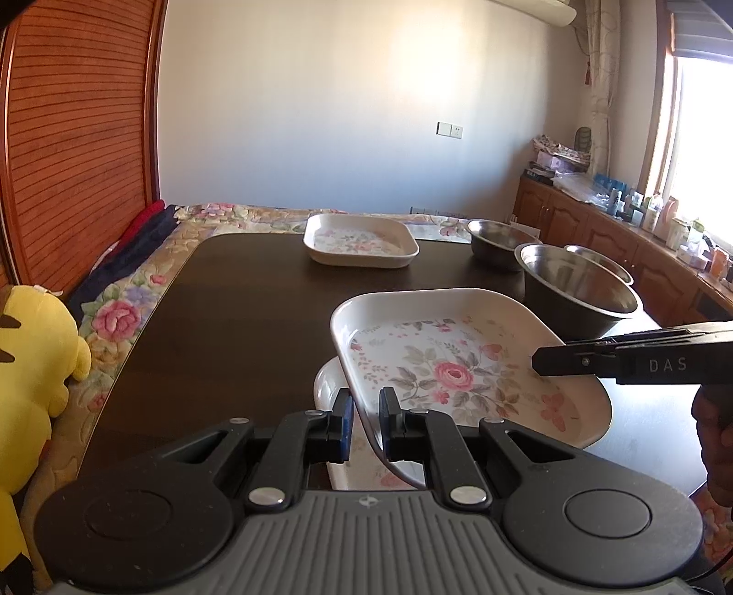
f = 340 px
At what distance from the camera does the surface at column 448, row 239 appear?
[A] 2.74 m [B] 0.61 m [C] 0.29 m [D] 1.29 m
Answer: D
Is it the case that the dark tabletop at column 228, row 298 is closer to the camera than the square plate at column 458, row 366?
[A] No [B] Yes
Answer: A
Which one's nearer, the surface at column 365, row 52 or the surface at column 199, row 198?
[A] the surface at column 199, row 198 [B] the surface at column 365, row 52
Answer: B
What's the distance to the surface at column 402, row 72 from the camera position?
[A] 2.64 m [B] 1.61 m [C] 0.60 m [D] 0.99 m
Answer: B
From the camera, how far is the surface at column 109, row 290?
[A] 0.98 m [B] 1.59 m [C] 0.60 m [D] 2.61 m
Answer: C
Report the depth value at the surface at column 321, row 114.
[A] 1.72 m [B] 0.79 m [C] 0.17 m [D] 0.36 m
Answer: A
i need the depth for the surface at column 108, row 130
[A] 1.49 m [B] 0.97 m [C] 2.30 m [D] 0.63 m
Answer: D
